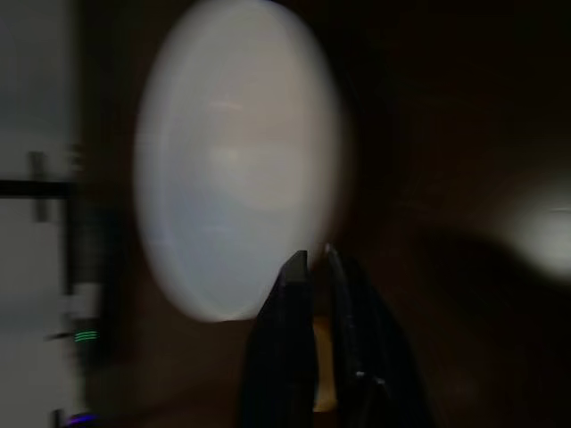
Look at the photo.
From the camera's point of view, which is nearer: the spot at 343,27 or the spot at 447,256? spot at 447,256
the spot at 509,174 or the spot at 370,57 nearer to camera spot at 509,174
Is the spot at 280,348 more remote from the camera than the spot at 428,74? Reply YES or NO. NO.
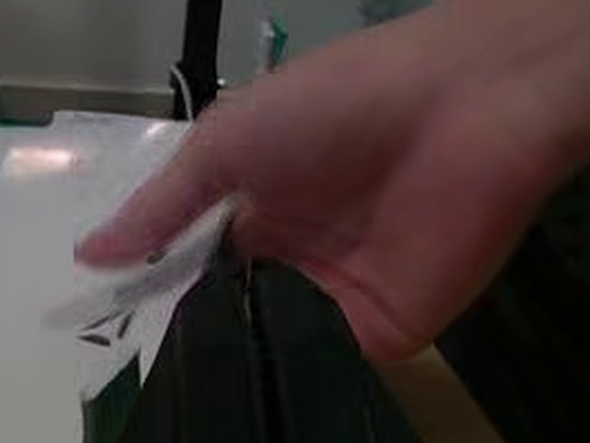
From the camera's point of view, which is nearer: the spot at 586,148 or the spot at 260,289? spot at 260,289
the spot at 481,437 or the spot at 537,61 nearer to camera spot at 537,61
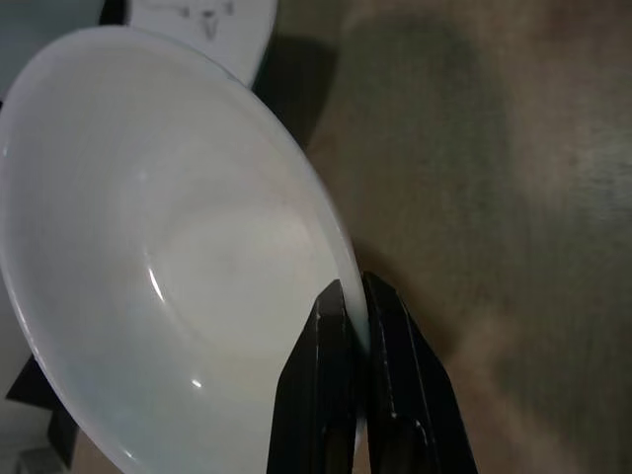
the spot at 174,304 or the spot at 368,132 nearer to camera spot at 174,304
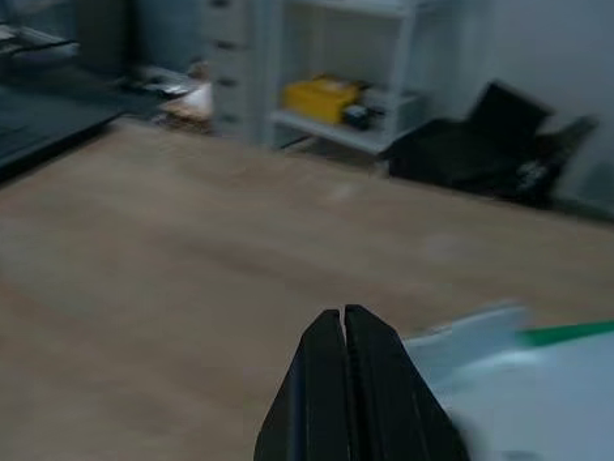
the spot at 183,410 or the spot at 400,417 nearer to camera spot at 400,417
